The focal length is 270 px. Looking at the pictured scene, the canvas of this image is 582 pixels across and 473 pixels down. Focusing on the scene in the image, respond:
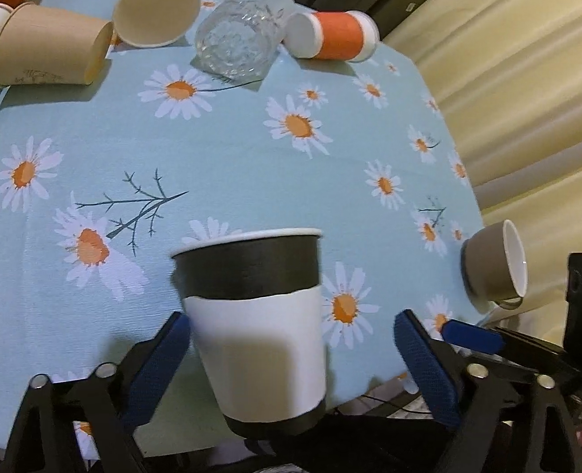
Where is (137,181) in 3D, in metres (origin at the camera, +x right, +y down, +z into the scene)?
(-0.095, -0.034, 0.149)

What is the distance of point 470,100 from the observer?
2.389ft

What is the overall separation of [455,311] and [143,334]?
1.001 feet

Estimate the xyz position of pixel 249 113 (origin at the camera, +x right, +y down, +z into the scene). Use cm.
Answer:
(-3.4, -9.9, 20.5)

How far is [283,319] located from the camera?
10.5cm

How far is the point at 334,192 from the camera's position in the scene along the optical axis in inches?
8.77

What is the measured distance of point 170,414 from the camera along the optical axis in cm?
11.9

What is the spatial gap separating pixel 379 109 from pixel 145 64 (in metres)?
0.266

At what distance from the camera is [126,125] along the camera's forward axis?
15.3 centimetres

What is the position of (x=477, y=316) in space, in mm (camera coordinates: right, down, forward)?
(249, 106, 293)

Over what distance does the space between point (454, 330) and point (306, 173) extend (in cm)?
17.1

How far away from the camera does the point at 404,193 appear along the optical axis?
27.2cm

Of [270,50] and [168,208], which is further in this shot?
[270,50]

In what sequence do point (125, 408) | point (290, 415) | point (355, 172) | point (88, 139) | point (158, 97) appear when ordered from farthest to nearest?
1. point (355, 172)
2. point (158, 97)
3. point (88, 139)
4. point (290, 415)
5. point (125, 408)

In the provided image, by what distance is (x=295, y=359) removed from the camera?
108 mm

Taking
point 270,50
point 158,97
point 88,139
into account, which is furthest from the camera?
point 270,50

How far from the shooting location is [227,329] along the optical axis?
10.4cm

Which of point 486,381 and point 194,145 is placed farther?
point 194,145

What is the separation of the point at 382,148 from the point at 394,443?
1.206ft

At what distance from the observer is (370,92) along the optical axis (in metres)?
0.307

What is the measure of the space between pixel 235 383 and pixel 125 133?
0.545ft

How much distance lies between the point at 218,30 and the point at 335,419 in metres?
0.530
